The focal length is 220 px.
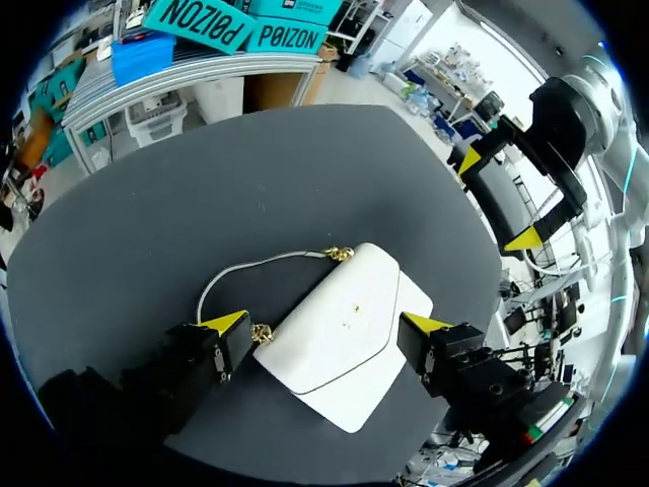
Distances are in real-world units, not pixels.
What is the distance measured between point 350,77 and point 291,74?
2.931 m

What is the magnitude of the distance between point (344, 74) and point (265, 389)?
4.019m

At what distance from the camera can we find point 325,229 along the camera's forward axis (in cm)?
31.4

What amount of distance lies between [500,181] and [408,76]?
12.791 ft

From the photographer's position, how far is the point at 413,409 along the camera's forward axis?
24.9cm

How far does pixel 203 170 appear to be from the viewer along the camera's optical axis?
26.9 cm

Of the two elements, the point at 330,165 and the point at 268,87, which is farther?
the point at 268,87

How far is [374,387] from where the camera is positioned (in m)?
0.190

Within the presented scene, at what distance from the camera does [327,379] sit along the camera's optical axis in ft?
0.584

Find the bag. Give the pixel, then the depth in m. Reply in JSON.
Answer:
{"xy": [345, 329], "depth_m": 0.208}

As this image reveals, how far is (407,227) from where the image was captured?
392mm

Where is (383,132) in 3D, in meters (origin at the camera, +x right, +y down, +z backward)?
(0.165, -0.301, -0.523)

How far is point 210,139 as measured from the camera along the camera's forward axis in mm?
295

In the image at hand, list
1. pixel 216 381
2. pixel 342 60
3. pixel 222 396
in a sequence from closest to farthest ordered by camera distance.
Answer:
pixel 216 381, pixel 222 396, pixel 342 60

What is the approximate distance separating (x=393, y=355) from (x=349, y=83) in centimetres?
361.9

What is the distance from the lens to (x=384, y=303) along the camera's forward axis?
238mm

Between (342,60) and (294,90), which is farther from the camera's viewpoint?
(342,60)

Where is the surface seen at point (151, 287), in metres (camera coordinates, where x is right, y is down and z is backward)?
(-0.200, 0.053, -0.186)
